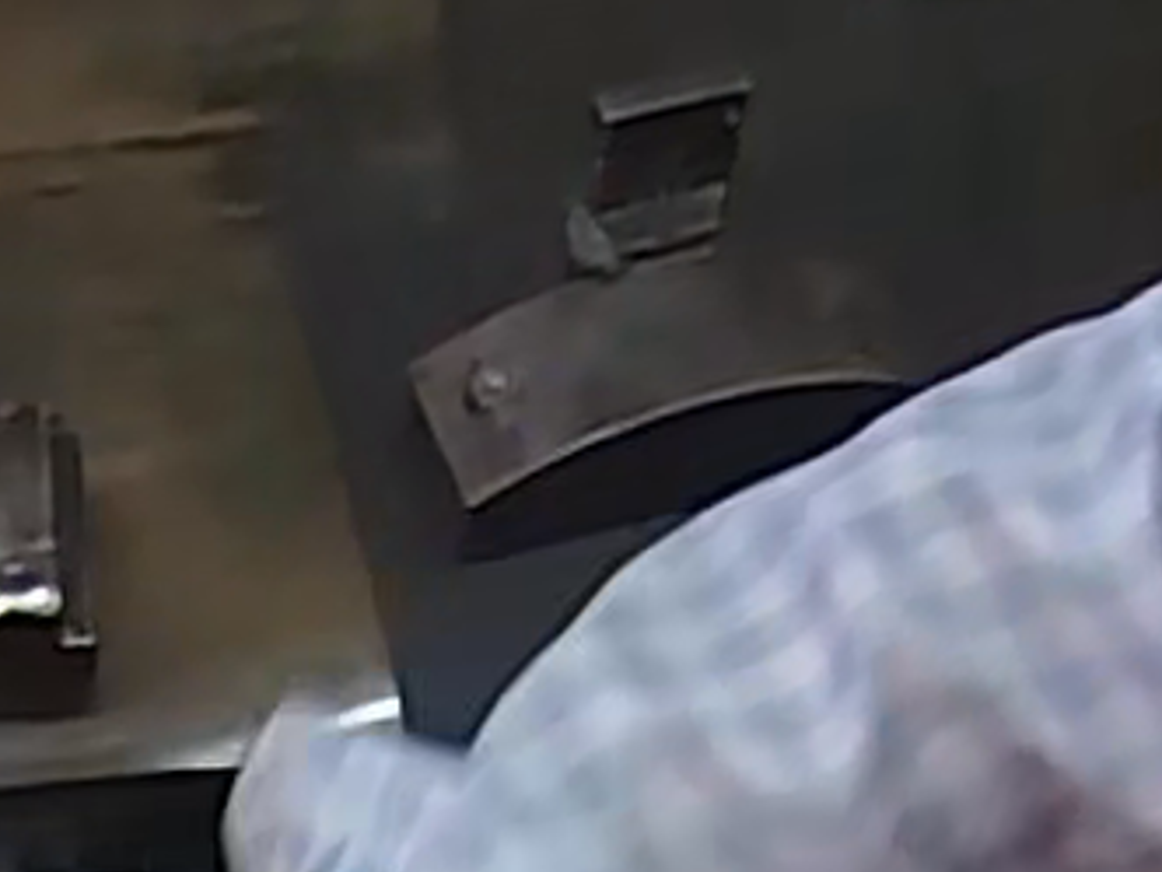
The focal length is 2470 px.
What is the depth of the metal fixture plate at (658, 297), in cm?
65.2
